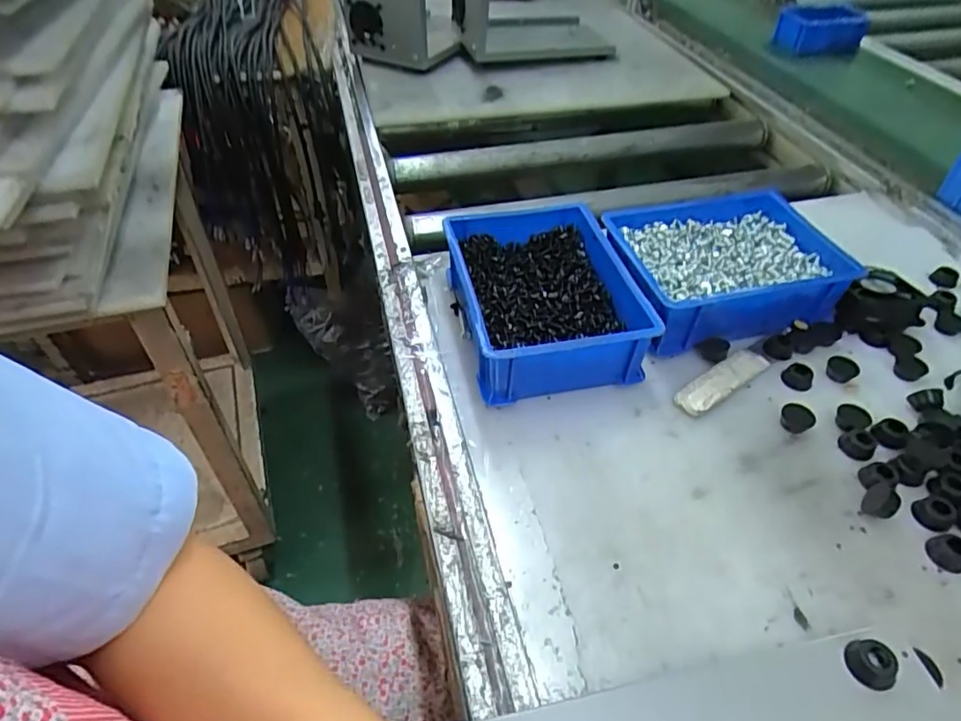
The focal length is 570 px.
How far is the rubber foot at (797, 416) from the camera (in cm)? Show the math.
Opposite edges: (780, 418), (816, 418)
True span ≈ 2.9 cm
Span in the image = 816 − 780 = 36 px
Distance = focal length × true span ÷ span in the image = 570 × 2.9 ÷ 36 = 45.9 cm
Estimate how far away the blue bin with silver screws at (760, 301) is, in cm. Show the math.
Opposite edges: (654, 309), (860, 264)
True span ≈ 20.3 cm
Span in the image = √((860 − 654)² + (309 − 264)²) = 211 px
Distance = focal length × true span ÷ span in the image = 570 × 20.3 ÷ 211 = 54.8 cm
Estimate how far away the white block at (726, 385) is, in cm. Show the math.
Opposite edges: (682, 409), (760, 354)
True span ≈ 8.2 cm
Span in the image = √((760 − 682)² + (409 − 354)²) = 95 px
Distance = focal length × true span ÷ span in the image = 570 × 8.2 ÷ 95 = 49.2 cm
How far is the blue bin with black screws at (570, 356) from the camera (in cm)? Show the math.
Opposite edges: (469, 336), (652, 305)
True span ≈ 16.9 cm
Span in the image = √((652 − 469)² + (336 − 305)²) = 186 px
Distance = focal length × true span ÷ span in the image = 570 × 16.9 ÷ 186 = 51.8 cm
